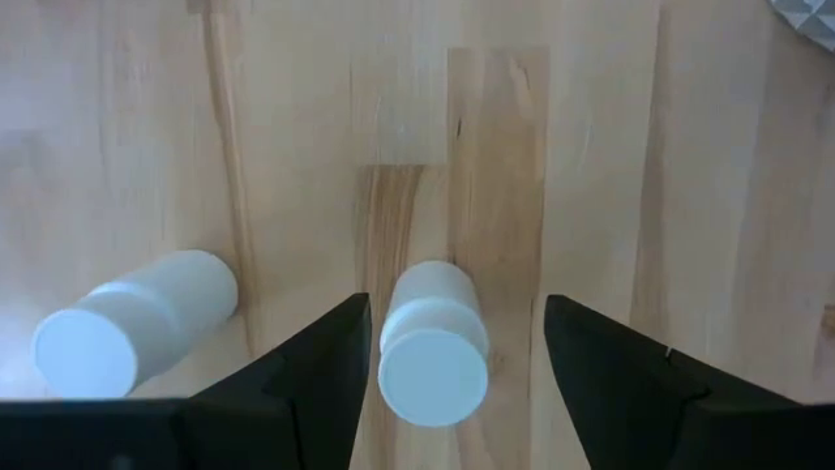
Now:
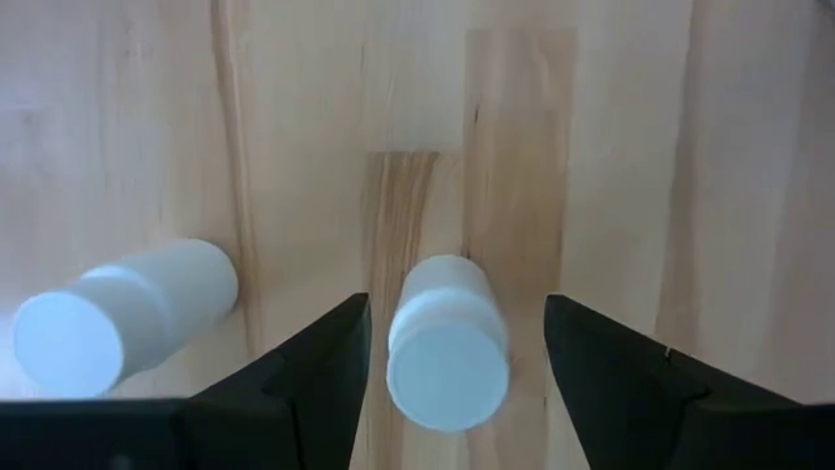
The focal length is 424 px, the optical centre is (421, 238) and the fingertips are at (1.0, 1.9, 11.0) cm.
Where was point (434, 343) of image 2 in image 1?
[422, 348]
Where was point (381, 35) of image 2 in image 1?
[368, 56]
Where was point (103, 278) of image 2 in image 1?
[115, 294]
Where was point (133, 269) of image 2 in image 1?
[142, 284]
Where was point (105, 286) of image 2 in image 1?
[117, 302]
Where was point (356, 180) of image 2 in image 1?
[347, 193]
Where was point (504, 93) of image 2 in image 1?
[485, 109]
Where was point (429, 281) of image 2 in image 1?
[418, 286]
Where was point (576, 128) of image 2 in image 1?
[552, 140]
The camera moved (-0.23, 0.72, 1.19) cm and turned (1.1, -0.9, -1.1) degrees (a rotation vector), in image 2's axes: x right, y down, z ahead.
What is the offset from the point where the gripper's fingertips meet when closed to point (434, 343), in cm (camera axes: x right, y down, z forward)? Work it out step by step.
In image 1: (422, 348)
Lens distortion: small
Corrected for the turn = (422, 348) rotated by (-1.1, 0.9, 1.1) degrees = (426, 357)
Parallax in y = 357 − 343 = 14 px
Pixels from centre = 357 − 238 = 119 px
Depth = (focal length × move down − pixels from centre × move ahead) / parallax = (424 × 0.72 − 119 × 1.19) / 14 = (305.28 − 141.61) / 14 = 163.67 / 14 = 11.7 cm
Right of the camera = (x − centre x) × depth / focal length = (434 − 421) × 11.7 / 424 = 0.4 cm
Down from the camera = (y − centre y) × depth / focal length = (343 − 238) × 11.7 / 424 = 2.9 cm
From the fingertips = (right, down, depth) − fingertips = (0.4, 2.9, 11.7) − (1.0, 1.9, 11.0) = (-0.6, 1.0, 0.7) cm
If I closed now, would that point be between the fingertips? maybe
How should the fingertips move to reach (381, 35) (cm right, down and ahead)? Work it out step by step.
In image 1: (368, 56)
Lens distortion: small
Corrected for the turn = (368, 56) rotated by (-1.1, 0.9, 1.1) degrees = (379, 65)
Parallax in y = 65 − 35 = 30 px
Pixels from centre = 65 − 238 = -173 px
Depth = (focal length × move down − pixels from centre × move ahead) / parallax = (424 × 0.72 − (-173) × 1.19) / 30 = (305.28 − (-205.87)) / 30 = 511.15 / 30 = 17.0 cm
Right of the camera = (x − centre x) × depth / focal length = (381 − 421) × 17.0 / 424 = -1.6 cm
Down from the camera = (y − centre y) × depth / focal length = (35 − 238) × 17.0 / 424 = -8.1 cm
From the fingertips = (right, down, depth) − fingertips = (-1.6, -8.1, 17.0) − (1.0, 1.9, 11.0) = (-2.6, -10.0, 6.0) cm
If I closed now, would that point be between the fingertips? no
